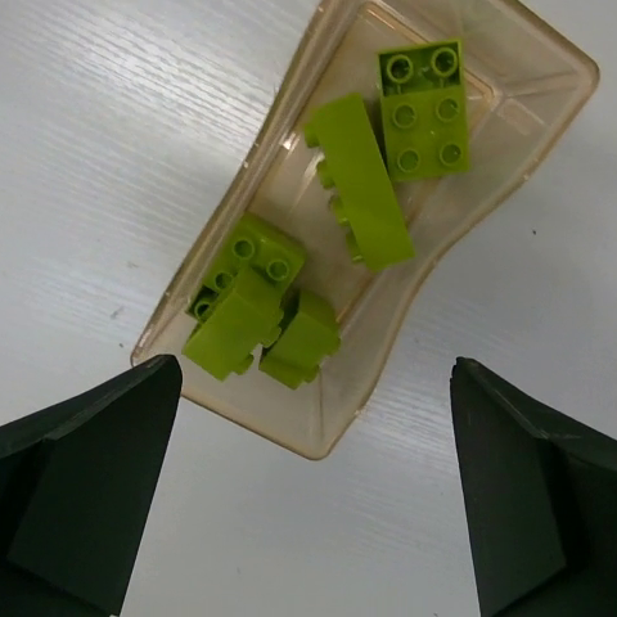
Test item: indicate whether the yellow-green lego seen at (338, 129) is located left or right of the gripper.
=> right
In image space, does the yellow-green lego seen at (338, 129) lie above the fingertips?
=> yes
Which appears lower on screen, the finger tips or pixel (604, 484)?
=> pixel (604, 484)
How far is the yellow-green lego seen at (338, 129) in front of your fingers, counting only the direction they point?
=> 81 mm
